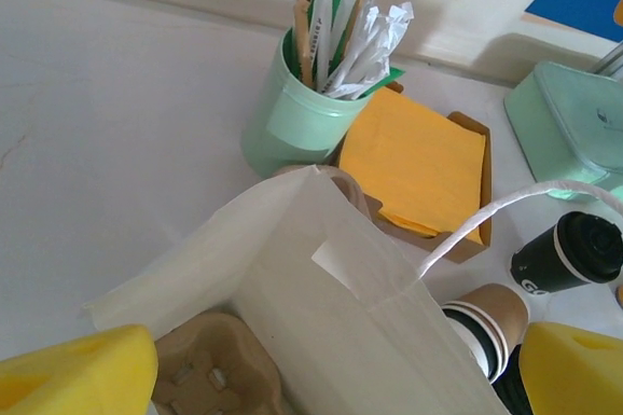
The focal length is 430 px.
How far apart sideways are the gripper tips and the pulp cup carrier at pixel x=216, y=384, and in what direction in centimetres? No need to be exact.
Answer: 10cm to the left
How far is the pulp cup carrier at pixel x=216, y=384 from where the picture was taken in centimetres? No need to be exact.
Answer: approximately 36cm
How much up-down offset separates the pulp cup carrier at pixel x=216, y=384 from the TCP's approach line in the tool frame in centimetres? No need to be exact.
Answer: 24cm down
